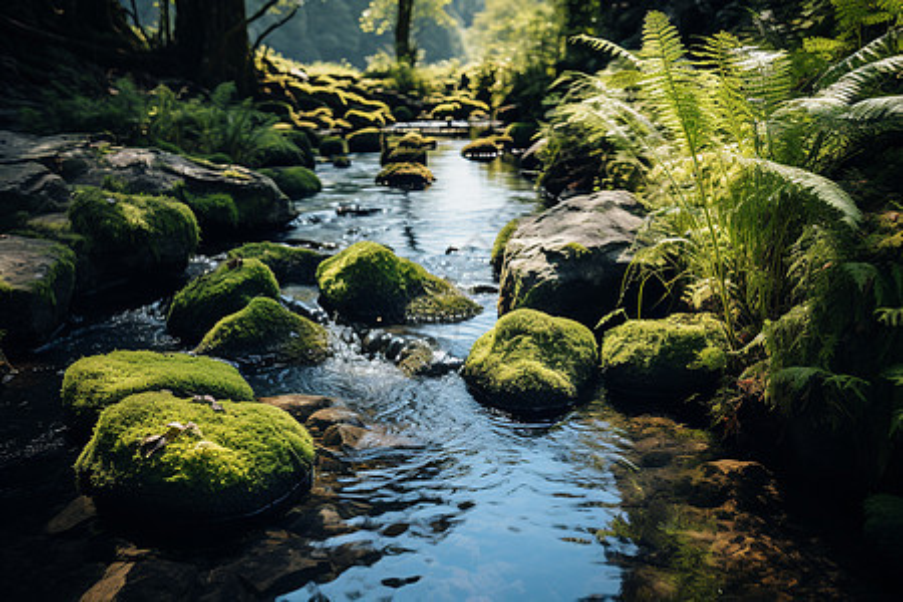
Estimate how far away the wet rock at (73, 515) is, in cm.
337.5
